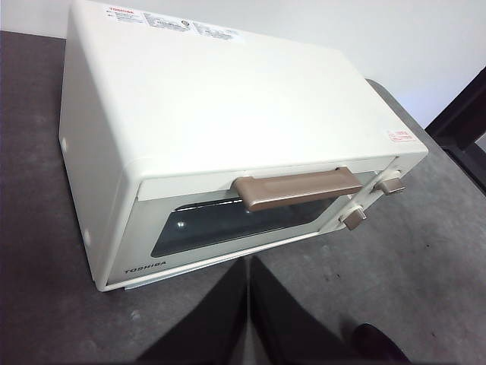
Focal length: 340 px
* **end-effector offset to the oven at (x=228, y=106):** Left: 1.9 centimetres / up: 2.9 centimetres / forward: 19.5 centimetres
